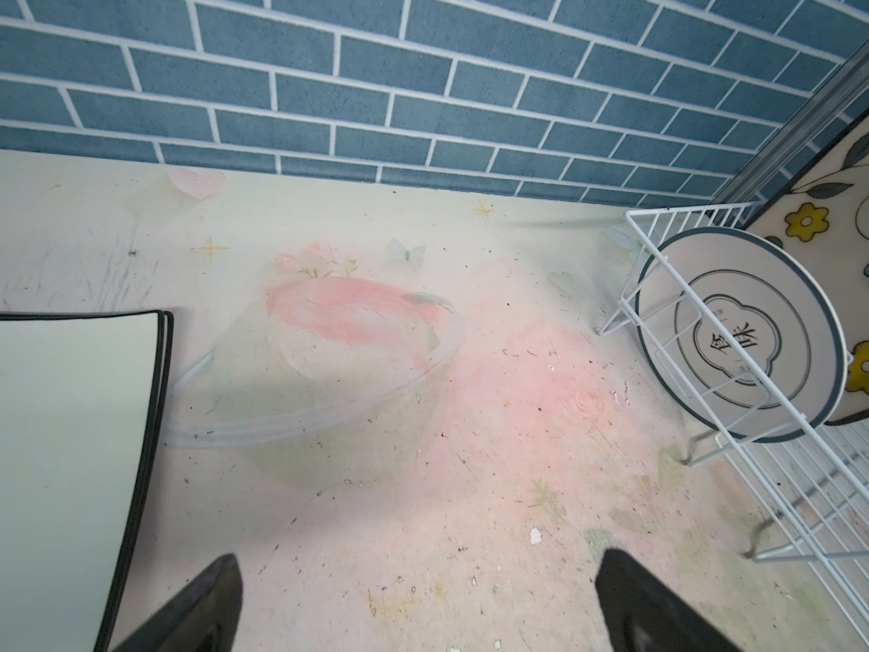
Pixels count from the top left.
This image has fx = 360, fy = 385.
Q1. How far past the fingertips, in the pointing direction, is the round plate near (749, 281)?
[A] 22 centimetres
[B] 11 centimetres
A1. [A] 22 centimetres

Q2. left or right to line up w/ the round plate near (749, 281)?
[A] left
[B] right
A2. [B] right

